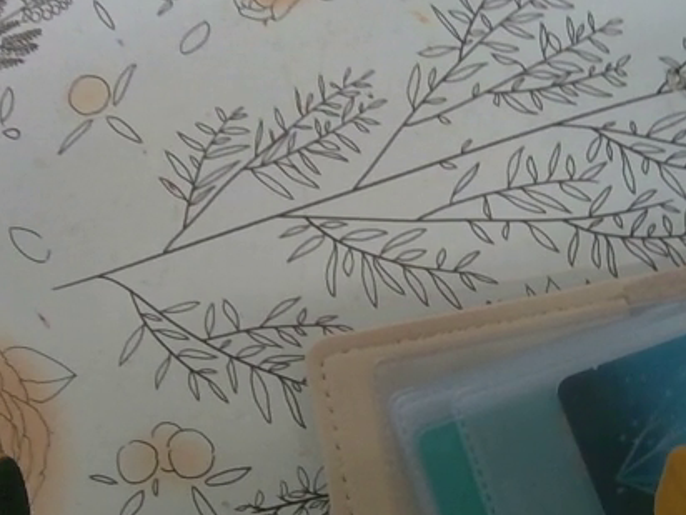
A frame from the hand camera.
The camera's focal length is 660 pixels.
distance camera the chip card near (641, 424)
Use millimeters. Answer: 105 millimeters
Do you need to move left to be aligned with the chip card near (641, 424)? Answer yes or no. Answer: no
